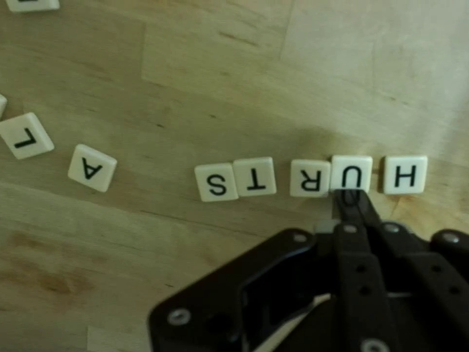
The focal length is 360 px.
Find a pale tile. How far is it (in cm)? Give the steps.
Position in the image: (214, 174)
Edge pixels: (197, 186), (234, 178)
Apparent size = √((234 - 197)² + (186 - 178)²) = 38 px
True size ≈ 1.9 cm
Depth = focal length × true size / apparent size = 360 × 1.9 / 38 = 18.0 cm
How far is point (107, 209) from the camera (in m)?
0.19
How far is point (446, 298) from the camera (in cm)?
8.5
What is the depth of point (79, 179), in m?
0.17
